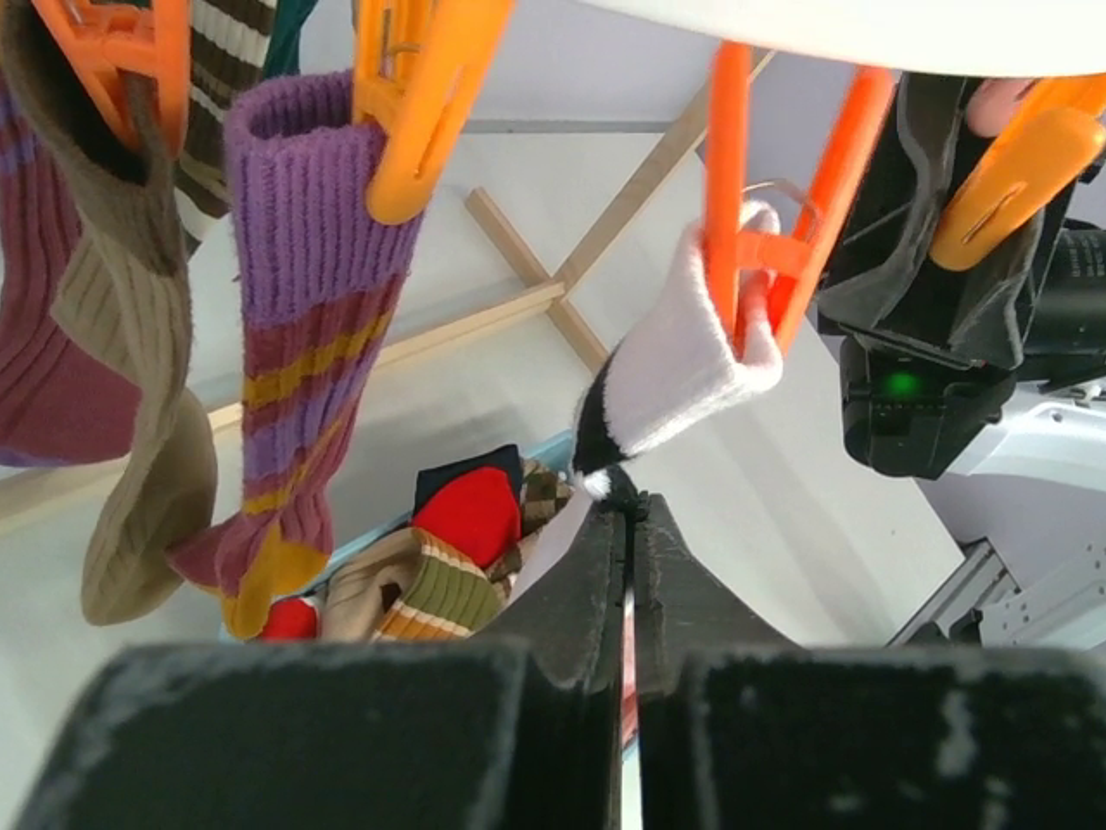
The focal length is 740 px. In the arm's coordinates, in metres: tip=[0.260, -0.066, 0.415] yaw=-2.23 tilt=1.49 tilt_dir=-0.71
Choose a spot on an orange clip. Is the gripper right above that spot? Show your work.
Orange clip: at (1046, 147)
Spot straight below the gripper: (281, 779)
Error right in the picture ≈ 0.109 m
Error up in the picture ≈ 0.121 m
Picture right, in the arm's axes = (cos(yaw), sin(yaw)) = (cos(-2.23), sin(-2.23)) = (-0.612, -0.790)
Picture up, in the arm's axes = (-sin(yaw), cos(yaw)) = (0.790, -0.612)
Move = error right · picture right + error up · picture up = 0.109 · (-0.612, -0.790) + 0.121 · (0.790, -0.612) = (0.029, -0.160) m
Goal = tip + move = (0.260, -0.066) + (0.029, -0.160) = (0.289, -0.226) m
Distance to move = √(0.029² + (-0.160)²) = 0.163 m
Lined up (within 0.02 m)? 0.163 ≥ 0.02, so no
